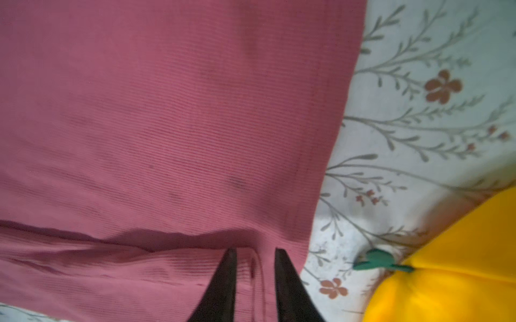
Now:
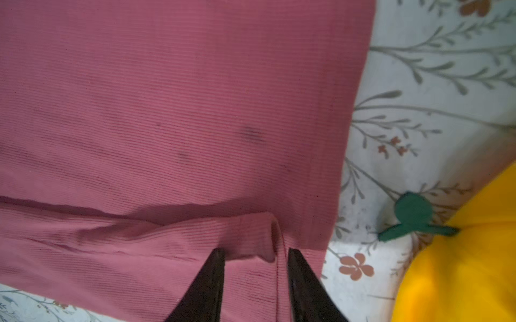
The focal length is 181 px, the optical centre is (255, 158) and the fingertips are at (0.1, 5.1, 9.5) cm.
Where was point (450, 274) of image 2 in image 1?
[405, 303]
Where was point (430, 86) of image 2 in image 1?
[400, 153]
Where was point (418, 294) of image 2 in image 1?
[380, 313]
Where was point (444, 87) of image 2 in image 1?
[411, 154]
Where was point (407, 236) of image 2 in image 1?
[374, 269]
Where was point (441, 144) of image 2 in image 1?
[406, 198]
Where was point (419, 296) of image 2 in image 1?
[382, 315]
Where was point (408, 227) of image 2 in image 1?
[375, 264]
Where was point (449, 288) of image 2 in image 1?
[403, 313]
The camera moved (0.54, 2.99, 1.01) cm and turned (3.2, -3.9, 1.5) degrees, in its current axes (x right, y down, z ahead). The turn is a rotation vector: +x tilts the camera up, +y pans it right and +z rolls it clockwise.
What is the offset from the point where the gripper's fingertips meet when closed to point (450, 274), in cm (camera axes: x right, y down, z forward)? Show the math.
In image 1: (405, 303)
Lens distortion: small, but non-square pixels can throw off triangulation
Depth ~ 7.9 cm
Right of the camera ~ 8.6 cm
Down from the camera ~ 4.8 cm
From the fingertips = (right, down, depth) - fingertips = (8.6, 4.8, 7.9) - (0.1, 5.1, 9.5) = (8.5, -0.3, -1.6) cm
Would the fingertips close on that exact spot? no
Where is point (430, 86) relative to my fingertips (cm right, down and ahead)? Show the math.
In image 1: (400, 153)
Lens distortion: small
Without the rotation = (400, 153) rotated by (-3.2, 3.9, -1.5) degrees = (421, 159)
Disparity in y = 159 - 86 = 73 px
Pixels from centre = 159 - 158 = 1 px
Depth = (focal length * move down - pixels from centre * move ahead) / disparity = (181 * 2.99 - 1 * 1.01) / 73 = (541.19 - 1.01) / 73 = 540.18 / 73 = 7.4 cm
Right of the camera ~ 7.2 cm
Down from the camera ~ -2.7 cm
From the fingertips = (right, down, depth) - fingertips = (7.2, -2.7, 7.4) - (0.1, 5.1, 9.5) = (7.1, -7.8, -2.1) cm
Would the fingertips close on that exact spot? no
